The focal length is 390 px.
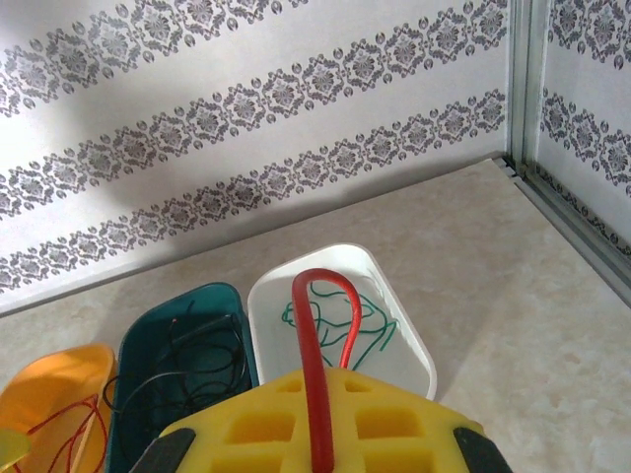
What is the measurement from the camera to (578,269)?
1.458ft

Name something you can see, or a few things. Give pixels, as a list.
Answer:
- green cable (384, 327)

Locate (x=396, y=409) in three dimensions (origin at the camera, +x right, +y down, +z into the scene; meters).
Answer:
(0.015, 0.031, 0.071)

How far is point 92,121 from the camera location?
0.547 meters

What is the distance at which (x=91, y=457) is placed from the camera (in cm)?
40.2

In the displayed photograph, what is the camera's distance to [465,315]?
0.446 m

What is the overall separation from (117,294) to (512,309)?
2.019ft

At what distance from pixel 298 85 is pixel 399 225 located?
25.2cm

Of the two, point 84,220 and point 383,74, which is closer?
point 383,74

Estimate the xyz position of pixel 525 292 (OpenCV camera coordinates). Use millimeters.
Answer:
(241, 59, 445)

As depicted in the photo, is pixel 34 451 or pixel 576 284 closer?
pixel 576 284

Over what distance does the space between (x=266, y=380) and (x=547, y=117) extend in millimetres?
533

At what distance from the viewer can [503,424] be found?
14.01 inches

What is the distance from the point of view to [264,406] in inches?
2.82

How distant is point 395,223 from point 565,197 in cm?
25.6

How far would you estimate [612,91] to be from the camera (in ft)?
1.400

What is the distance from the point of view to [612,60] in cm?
41.4

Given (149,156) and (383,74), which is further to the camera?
(149,156)
